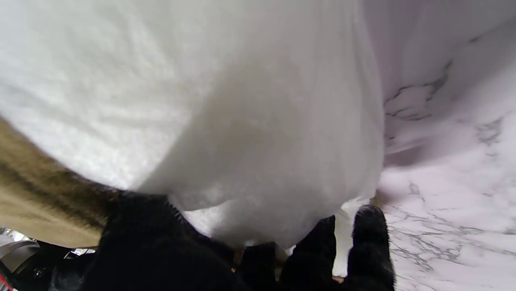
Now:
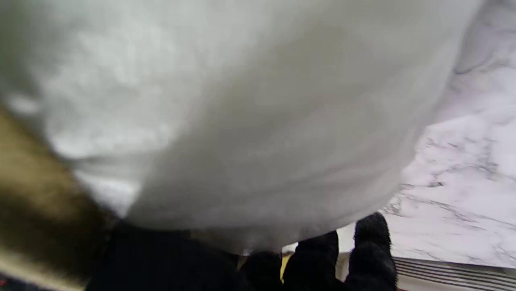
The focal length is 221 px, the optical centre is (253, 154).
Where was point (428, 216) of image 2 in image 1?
[495, 268]
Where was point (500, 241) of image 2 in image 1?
out of view
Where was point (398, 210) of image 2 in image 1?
[456, 257]
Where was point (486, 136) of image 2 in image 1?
out of view
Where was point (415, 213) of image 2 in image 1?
[478, 263]
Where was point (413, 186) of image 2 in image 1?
[482, 232]
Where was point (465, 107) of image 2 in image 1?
out of view
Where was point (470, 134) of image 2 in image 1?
out of view
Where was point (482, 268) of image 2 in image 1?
out of view
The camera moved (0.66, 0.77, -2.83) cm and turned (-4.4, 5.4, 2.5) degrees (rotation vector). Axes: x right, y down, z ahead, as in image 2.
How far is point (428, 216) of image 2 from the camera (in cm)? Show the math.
In image 1: (495, 268)
Lens distortion: too large to triangulate
Estimated depth ≈ 26.4 cm
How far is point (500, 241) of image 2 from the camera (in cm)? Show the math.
In image 1: out of view, so can't triangulate
Estimated depth ≈ 26.1 cm
